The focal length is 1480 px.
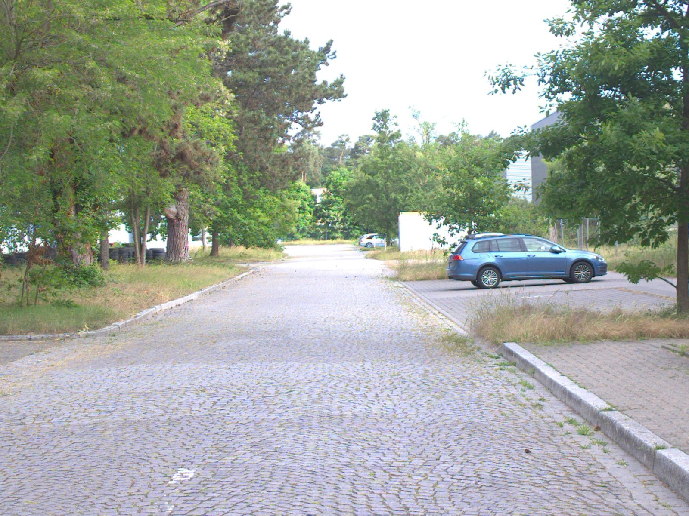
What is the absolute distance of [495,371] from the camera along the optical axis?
16818 mm

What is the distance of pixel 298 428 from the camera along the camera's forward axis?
11.8 metres

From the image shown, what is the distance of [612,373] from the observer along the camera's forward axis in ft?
49.4

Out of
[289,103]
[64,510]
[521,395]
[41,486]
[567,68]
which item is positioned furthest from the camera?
[289,103]

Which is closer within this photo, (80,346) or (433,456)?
(433,456)

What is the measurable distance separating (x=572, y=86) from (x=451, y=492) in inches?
495

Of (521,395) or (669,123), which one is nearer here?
(521,395)

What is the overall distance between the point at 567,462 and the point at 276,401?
12.9 feet

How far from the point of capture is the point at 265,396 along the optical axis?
13916 mm

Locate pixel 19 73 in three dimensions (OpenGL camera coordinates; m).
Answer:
(-4.73, 2.66, -21.43)

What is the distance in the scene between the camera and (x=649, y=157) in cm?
1871

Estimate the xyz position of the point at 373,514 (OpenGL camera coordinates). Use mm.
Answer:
(158, -1400, -8102)

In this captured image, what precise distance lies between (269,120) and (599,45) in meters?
36.9

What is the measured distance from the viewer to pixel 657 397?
42.2ft

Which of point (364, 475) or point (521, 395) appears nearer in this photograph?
point (364, 475)

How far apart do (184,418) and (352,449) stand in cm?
244

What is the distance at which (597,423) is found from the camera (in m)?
12.4

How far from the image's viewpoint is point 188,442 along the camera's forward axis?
11.0 metres

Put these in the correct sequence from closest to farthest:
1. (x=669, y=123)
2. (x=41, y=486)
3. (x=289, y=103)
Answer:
(x=41, y=486), (x=669, y=123), (x=289, y=103)

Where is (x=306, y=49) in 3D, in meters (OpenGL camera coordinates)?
(-1.44, 7.89, -56.16)

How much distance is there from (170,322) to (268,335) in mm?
5390

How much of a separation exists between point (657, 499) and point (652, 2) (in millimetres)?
13302

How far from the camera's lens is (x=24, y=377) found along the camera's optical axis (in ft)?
57.7
